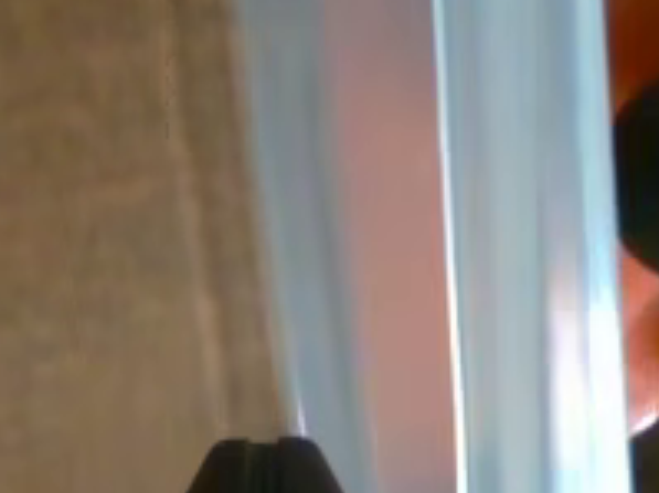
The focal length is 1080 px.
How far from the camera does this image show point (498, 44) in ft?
0.258

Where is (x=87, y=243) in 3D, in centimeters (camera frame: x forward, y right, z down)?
(14.7, -3.3, -0.1)

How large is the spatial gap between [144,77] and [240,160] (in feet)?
0.059

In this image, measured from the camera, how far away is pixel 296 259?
156mm

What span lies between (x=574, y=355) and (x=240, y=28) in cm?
8.1

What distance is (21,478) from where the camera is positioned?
0.502 feet

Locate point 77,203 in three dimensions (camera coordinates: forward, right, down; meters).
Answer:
(0.145, -0.034, -0.006)

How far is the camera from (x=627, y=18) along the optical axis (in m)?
0.133

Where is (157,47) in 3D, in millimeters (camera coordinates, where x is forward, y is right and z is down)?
(143, -23, -27)

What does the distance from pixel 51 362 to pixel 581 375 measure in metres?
0.089

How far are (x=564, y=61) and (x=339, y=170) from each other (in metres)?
0.078

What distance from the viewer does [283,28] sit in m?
0.147

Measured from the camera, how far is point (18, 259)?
5.70 inches

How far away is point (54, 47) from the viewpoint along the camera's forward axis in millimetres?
139

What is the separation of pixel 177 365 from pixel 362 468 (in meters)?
0.032

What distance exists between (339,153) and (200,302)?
29 millimetres

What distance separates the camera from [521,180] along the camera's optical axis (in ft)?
0.261

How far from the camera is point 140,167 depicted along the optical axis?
0.481 ft
